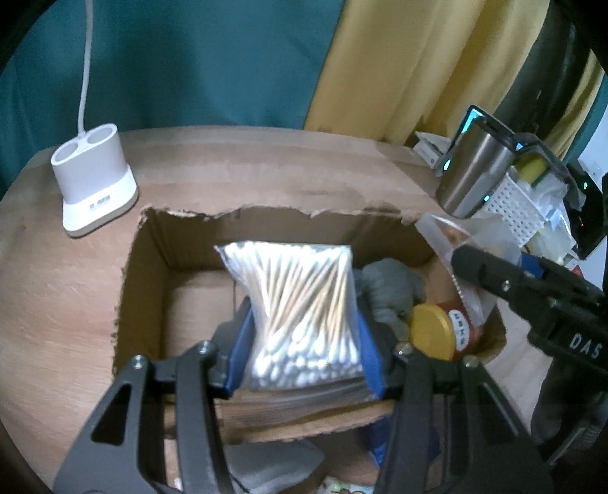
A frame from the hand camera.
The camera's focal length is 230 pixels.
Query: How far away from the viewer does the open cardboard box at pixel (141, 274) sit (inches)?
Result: Estimated at 4.6 in.
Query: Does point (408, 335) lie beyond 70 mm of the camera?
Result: Yes.
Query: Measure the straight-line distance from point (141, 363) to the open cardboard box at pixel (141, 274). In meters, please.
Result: I get 0.074 m.
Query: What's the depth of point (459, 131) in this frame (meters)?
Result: The depth is 0.350 m.
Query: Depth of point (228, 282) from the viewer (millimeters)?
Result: Roughly 175 mm.
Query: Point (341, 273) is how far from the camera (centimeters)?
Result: Approximately 11.4 cm.
